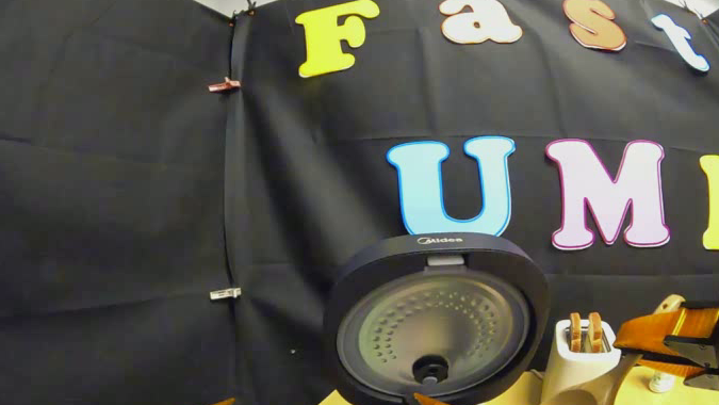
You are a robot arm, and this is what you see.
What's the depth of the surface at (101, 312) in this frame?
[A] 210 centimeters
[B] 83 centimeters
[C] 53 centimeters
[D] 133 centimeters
[C]
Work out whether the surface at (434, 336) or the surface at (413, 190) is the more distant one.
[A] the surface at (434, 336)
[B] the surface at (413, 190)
[B]
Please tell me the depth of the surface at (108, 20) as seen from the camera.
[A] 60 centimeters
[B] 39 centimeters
[A]
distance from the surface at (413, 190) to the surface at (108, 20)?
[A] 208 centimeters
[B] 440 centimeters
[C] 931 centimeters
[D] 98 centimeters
[D]
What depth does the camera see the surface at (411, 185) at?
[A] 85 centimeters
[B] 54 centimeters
[A]
